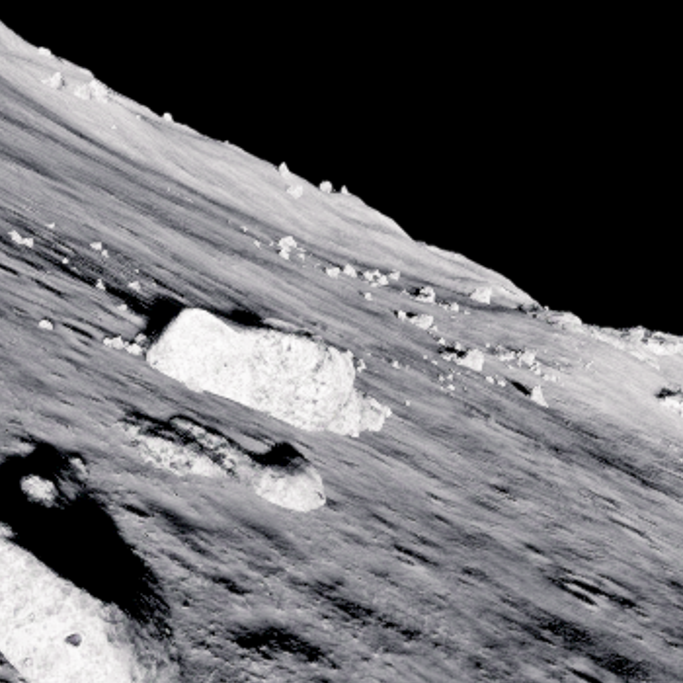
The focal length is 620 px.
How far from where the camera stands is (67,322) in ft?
46.9

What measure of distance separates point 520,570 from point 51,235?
18.6 meters

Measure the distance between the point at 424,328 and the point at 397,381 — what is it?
31002 millimetres

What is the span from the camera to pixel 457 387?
38.4 metres

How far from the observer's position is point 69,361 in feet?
40.1

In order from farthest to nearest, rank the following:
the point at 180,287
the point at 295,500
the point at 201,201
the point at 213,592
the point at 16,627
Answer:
1. the point at 201,201
2. the point at 180,287
3. the point at 295,500
4. the point at 213,592
5. the point at 16,627

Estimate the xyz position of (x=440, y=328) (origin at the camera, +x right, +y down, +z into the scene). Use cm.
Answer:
(971, -88, 6648)

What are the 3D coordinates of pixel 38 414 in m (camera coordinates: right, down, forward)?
(-4.93, 1.17, 9.56)

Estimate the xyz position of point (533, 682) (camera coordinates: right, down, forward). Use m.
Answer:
(3.17, 5.65, 10.02)

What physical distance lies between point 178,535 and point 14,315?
7391 mm

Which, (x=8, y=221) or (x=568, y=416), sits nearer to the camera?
(x=8, y=221)

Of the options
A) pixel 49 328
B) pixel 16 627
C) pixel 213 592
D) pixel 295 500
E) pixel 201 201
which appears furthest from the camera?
pixel 201 201

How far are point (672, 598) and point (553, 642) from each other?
958cm

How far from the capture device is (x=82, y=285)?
1805 cm

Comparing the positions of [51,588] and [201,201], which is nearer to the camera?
[51,588]

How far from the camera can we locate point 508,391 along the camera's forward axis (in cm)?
4977

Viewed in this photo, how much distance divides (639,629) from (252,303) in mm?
21853

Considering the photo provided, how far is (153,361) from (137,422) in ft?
12.4

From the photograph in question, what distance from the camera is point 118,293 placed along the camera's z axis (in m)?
19.4

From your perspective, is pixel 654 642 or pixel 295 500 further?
pixel 654 642

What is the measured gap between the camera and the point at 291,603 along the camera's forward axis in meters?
8.38

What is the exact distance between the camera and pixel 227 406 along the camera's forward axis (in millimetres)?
14786

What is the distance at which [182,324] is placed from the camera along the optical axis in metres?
14.2
